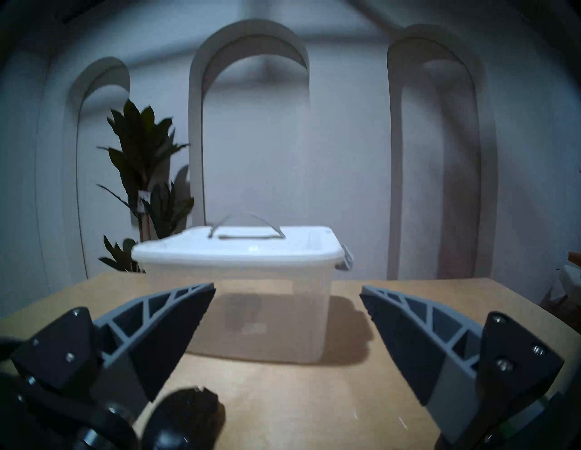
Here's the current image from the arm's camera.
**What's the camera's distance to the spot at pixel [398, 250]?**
1.59 meters.

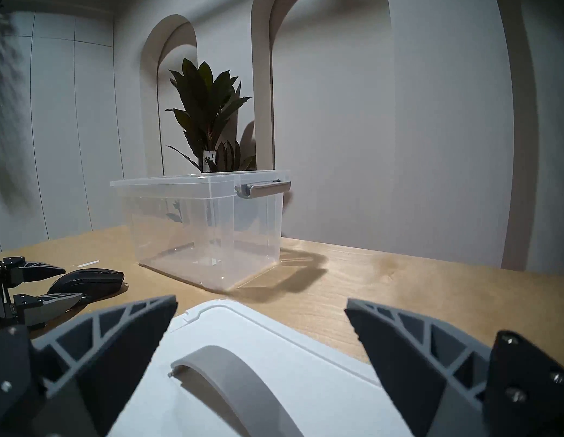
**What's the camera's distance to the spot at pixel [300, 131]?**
1.68 meters.

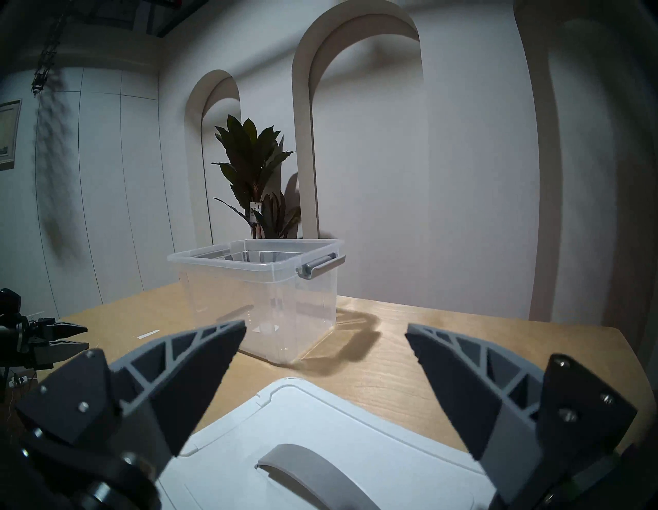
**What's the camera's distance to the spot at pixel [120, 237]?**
2.13 meters.

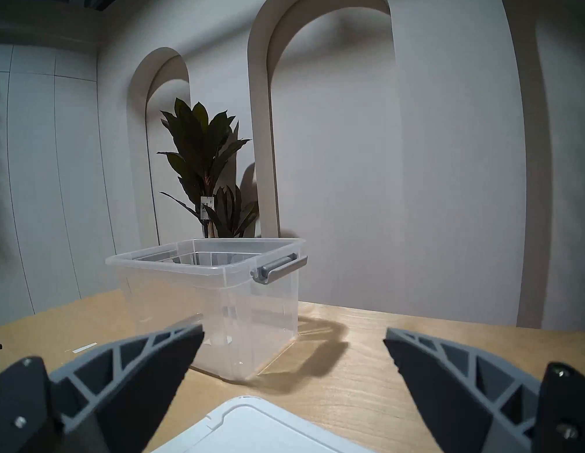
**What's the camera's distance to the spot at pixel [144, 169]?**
2.42 meters.

